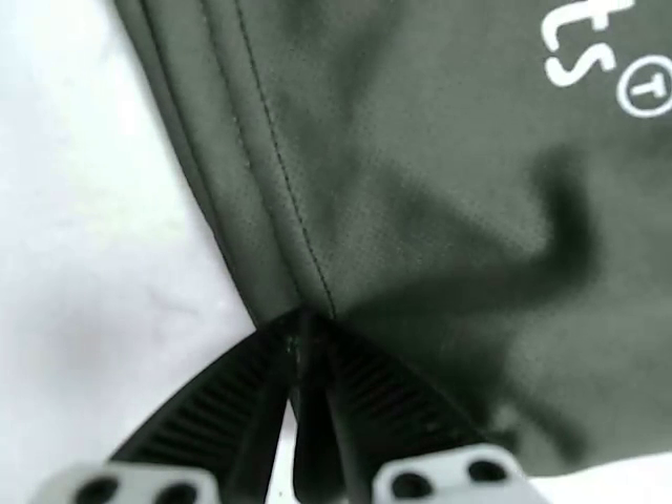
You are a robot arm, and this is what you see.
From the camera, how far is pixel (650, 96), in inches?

About 4.3 inches from the camera.

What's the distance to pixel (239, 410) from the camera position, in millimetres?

Around 94 millimetres.

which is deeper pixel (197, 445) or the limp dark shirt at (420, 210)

The limp dark shirt at (420, 210) is more distant.

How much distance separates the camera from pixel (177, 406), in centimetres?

About 9.3 centimetres from the camera.

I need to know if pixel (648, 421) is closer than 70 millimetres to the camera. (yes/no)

no

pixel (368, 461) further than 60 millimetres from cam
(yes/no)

yes

